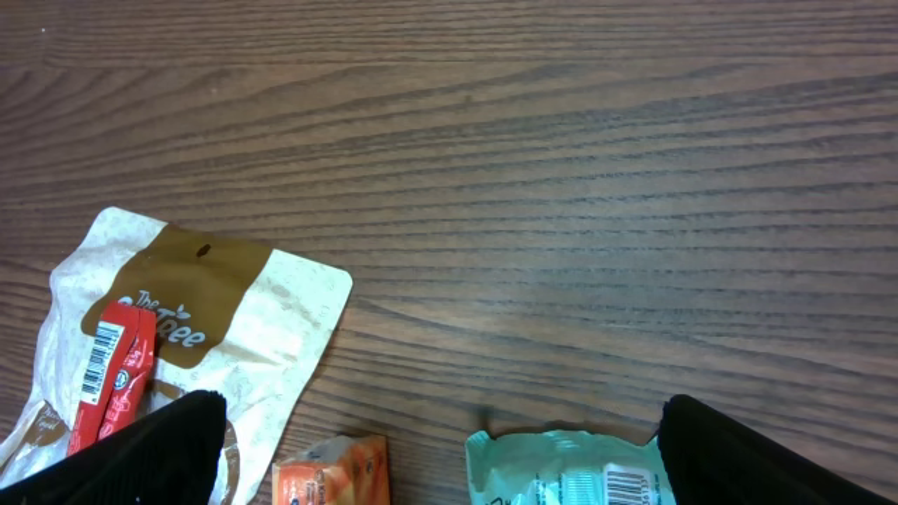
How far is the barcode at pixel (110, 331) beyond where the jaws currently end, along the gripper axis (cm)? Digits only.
8.9
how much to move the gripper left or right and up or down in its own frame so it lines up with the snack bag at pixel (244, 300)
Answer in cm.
left: 9.1 / down: 3.5
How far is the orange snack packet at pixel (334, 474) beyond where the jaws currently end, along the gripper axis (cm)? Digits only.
3.2
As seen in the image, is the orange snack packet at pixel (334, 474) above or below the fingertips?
below
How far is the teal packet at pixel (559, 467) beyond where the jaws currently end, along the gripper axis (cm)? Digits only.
4.5
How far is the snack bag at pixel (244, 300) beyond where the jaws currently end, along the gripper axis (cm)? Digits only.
10.4
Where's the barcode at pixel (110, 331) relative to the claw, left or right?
left
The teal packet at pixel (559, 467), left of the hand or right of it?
right
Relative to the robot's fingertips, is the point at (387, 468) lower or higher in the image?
lower
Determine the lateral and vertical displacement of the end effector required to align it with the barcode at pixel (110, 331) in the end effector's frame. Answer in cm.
left: 14.4 / down: 4.1
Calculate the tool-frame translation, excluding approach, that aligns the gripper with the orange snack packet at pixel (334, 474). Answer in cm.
left: 3.6 / down: 5.7
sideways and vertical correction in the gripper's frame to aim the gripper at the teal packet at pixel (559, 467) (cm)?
right: 4.1 / down: 6.8
